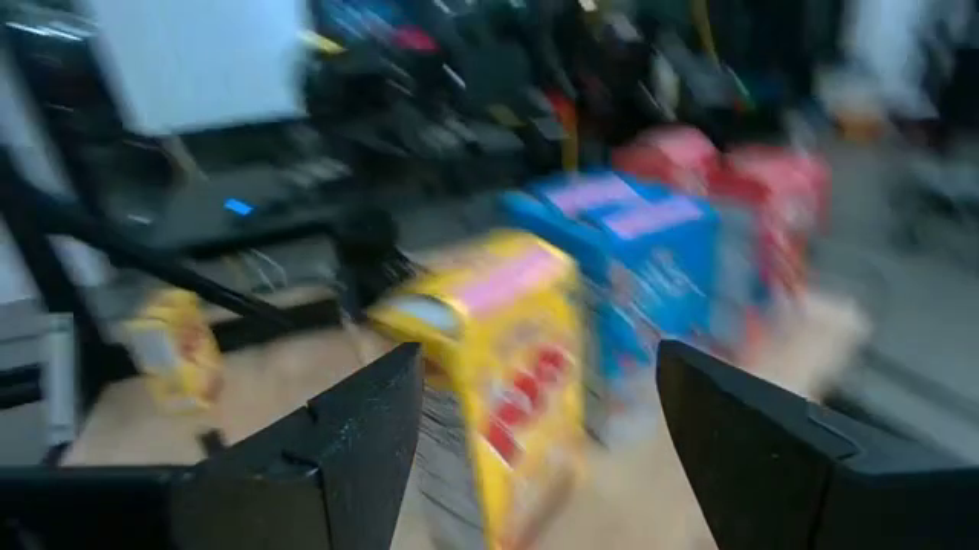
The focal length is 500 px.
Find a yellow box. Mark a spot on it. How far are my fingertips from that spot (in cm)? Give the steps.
Where the fingertips would meet: at (550, 359), depth ≈ 10.9 cm
Yellow box: at (175, 350), depth ≈ 53.4 cm
Ahead = object depth − fingertip depth = 53.4 − 10.9 = 42.5 cm
Right of the fingertips ≈ -36.5 cm
Down from the fingertips ≈ 6.4 cm
Straight-line distance = √(ahead² + right² + down²) = √(42.5² + (-36.5)² + 6.4²) = 56.4 cm
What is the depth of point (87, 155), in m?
2.77
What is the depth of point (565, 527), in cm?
25.1
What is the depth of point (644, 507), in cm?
25.8
